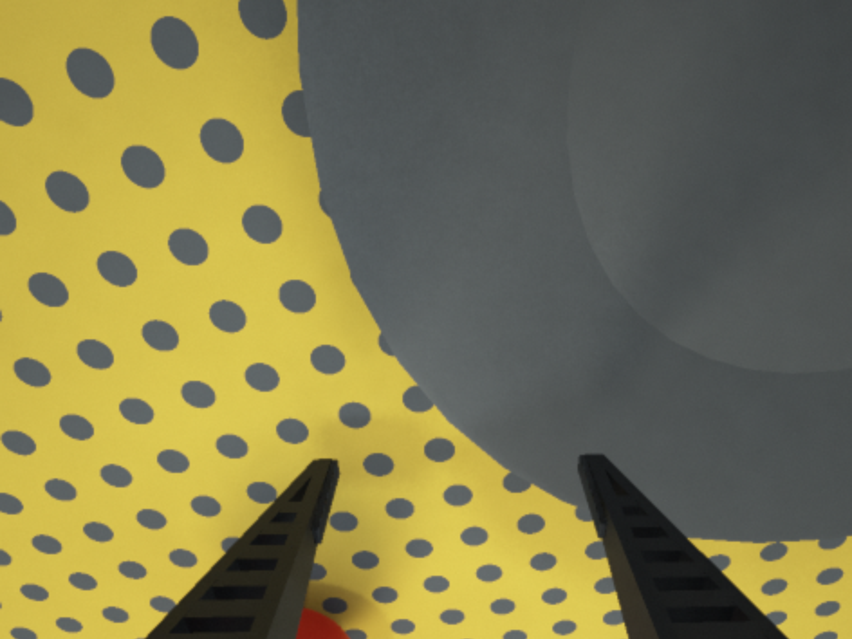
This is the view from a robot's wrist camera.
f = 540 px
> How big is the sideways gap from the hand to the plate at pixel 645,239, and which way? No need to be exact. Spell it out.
Right by four centimetres.
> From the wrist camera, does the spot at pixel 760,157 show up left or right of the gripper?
Right.
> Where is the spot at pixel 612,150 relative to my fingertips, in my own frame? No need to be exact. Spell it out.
Right by three centimetres / up by seven centimetres / forward by two centimetres.
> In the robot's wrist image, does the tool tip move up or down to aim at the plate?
Up.
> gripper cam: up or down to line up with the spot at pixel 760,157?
Up.
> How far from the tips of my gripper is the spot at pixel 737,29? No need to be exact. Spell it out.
Eleven centimetres.
